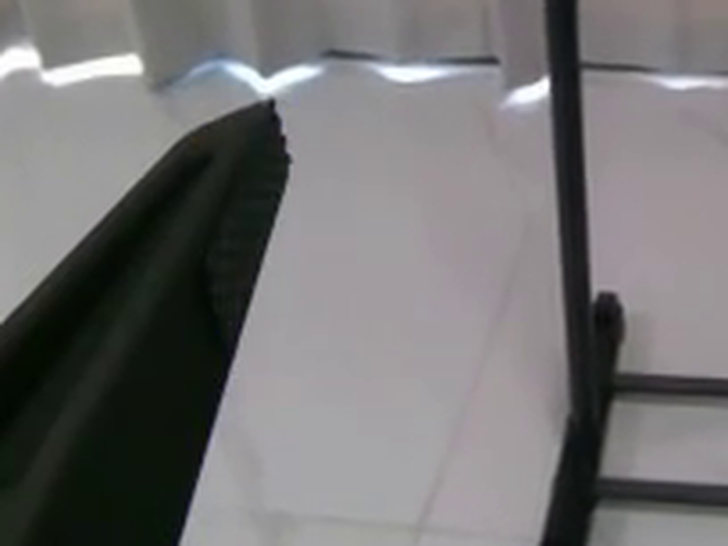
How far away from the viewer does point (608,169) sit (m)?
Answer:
about 1.44 m
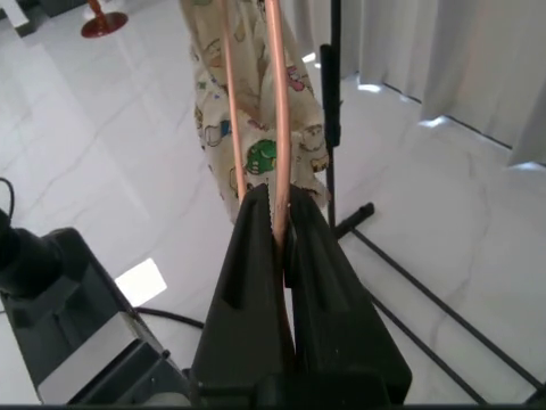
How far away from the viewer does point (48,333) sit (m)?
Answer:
about 0.47 m
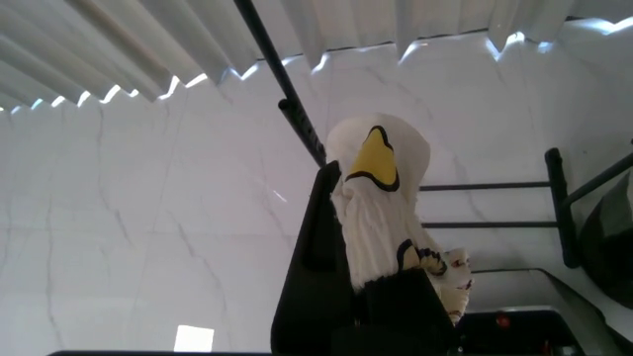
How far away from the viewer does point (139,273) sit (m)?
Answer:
about 1.36 m
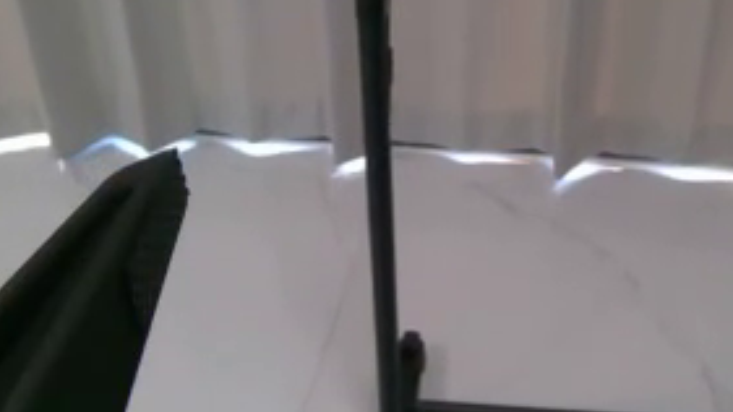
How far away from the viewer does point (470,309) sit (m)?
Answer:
about 1.21 m
